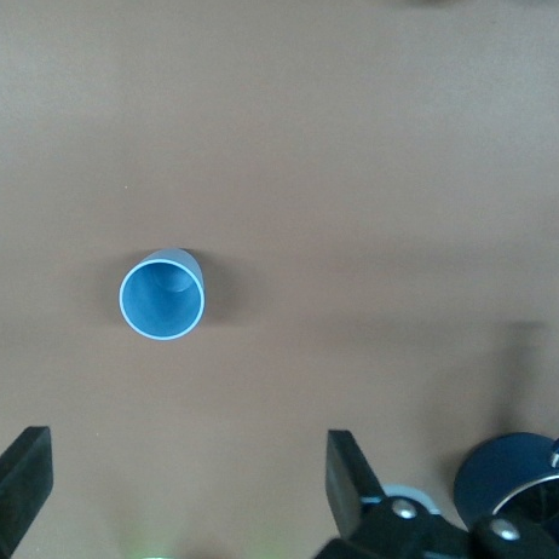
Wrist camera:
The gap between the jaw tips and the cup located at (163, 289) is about 0.37 m.
